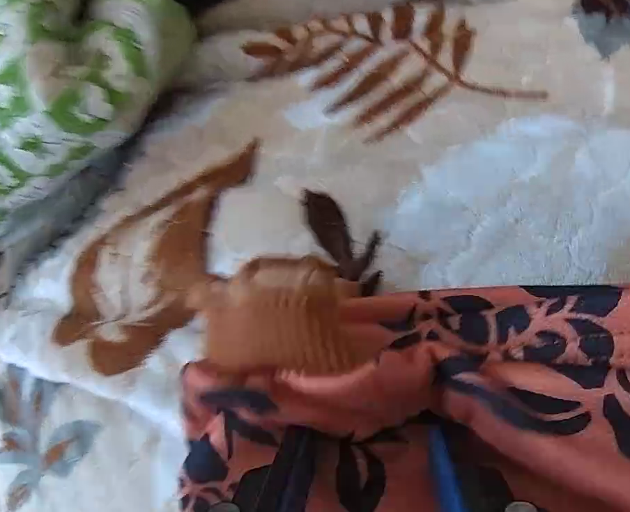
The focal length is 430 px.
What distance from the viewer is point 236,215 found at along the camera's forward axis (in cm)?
18.3

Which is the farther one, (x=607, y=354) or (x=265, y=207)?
(x=265, y=207)

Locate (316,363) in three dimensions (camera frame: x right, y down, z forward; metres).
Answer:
(0.000, 0.025, 0.098)

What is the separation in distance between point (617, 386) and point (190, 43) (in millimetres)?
289

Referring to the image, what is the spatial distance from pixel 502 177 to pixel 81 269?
0.756 feet

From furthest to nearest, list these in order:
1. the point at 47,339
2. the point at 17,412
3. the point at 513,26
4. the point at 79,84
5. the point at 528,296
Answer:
the point at 17,412
the point at 47,339
the point at 79,84
the point at 513,26
the point at 528,296

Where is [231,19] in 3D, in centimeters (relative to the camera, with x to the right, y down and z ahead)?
(-5.9, -15.9, 25.3)

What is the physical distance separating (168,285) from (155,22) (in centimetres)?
15.2

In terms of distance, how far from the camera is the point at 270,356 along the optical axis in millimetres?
102

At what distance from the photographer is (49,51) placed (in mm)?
184

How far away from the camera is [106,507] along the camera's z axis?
174 mm

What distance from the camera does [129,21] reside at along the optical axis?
20.2cm

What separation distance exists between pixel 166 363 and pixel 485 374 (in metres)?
0.139

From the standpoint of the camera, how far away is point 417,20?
20.3 cm

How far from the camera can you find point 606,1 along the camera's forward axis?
154 mm

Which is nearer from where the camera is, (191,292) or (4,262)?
(191,292)

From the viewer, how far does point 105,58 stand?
199 mm

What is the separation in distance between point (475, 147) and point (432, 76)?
0.053m

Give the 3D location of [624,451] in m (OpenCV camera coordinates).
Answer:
(0.067, 0.041, 0.068)

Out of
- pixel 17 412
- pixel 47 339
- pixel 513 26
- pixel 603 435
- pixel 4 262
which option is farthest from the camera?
pixel 4 262

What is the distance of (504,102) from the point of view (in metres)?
0.158

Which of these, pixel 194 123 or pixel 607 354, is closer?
pixel 607 354

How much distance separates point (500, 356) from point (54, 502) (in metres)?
0.261
